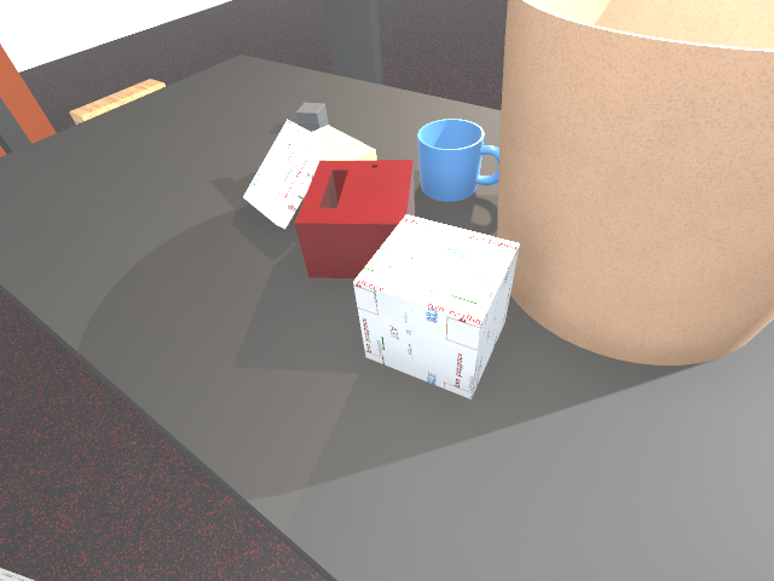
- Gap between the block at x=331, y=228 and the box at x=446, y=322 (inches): 0.6 inches
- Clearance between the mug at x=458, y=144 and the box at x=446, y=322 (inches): 5.6 inches
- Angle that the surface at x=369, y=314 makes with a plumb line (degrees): 0 degrees
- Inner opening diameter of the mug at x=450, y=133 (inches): 2.6 inches
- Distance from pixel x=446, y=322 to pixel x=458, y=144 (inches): 12.1 inches
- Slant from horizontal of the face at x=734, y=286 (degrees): 85 degrees
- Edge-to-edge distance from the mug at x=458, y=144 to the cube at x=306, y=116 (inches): 7.4 inches
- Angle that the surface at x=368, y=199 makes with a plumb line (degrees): 90 degrees
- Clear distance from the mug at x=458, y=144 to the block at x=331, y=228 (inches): 1.2 inches
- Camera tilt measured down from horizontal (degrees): 46 degrees
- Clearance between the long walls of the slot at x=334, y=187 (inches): 0.6 inches
